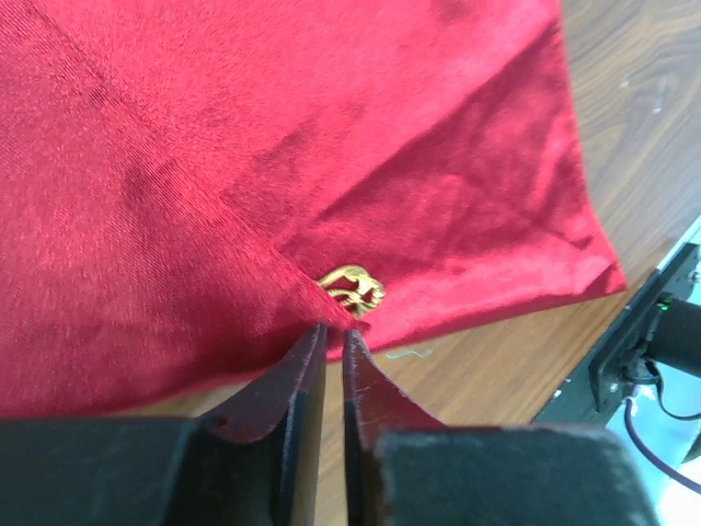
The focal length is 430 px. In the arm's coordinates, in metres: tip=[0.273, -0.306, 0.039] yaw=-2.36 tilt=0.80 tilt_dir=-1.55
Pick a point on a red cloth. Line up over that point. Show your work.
Red cloth: pixel (205, 153)
Going straight down, the gripper lands at: (329, 333)
Offset right in the picture ≈ -0.033 m
Offset up in the picture ≈ 0.061 m
Picture right, in the arm's axes = (cos(yaw), sin(yaw)) = (cos(-2.36), sin(-2.36)) = (-0.710, -0.704)
Picture up, in the arm's axes = (-sin(yaw), cos(yaw)) = (0.704, -0.710)
Move = offset right * picture right + offset up * picture up = -0.033 * (-0.710, -0.704) + 0.061 * (0.704, -0.710) = (0.066, -0.020) m
Goal = tip + move = (0.273, -0.306) + (0.066, -0.020) = (0.339, -0.326) m
Distance to move = sqrt(0.066^2 + (-0.020)^2) = 0.069 m
Lined up already (within 0.02 m)? 0.069 >= 0.02, so no
